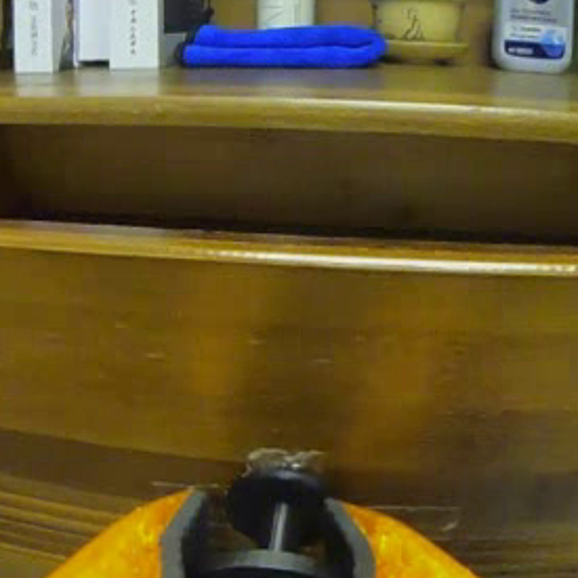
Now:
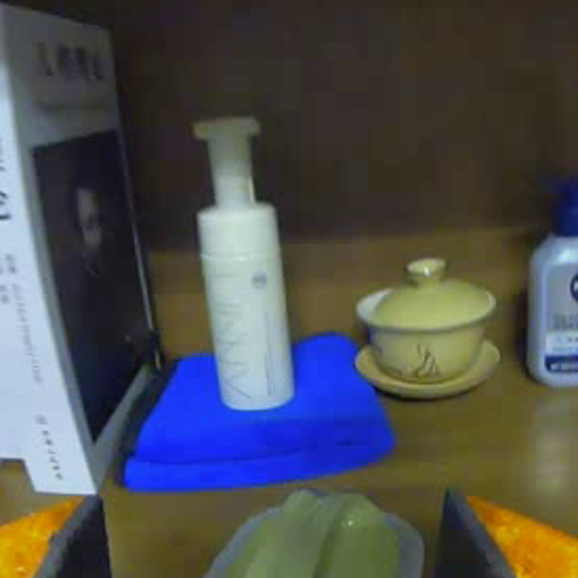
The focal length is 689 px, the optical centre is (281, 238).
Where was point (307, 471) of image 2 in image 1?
[322, 61]
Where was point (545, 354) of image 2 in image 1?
[504, 39]
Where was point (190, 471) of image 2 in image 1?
[233, 51]
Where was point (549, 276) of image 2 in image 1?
out of view
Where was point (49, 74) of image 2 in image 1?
out of view
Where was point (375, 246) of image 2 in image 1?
out of view
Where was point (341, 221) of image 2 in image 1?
out of view
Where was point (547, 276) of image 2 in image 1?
out of view
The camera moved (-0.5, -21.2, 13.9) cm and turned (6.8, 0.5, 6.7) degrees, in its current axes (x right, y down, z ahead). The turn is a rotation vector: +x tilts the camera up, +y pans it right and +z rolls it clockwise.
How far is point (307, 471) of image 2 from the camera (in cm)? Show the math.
Match in image 1: (322, 61)
Lens distortion: too large to triangulate
Estimated depth ~ 31.4 cm
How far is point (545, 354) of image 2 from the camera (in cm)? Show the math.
Match in image 1: (504, 39)
Lens distortion: too large to triangulate
Estimated depth ~ 37.2 cm
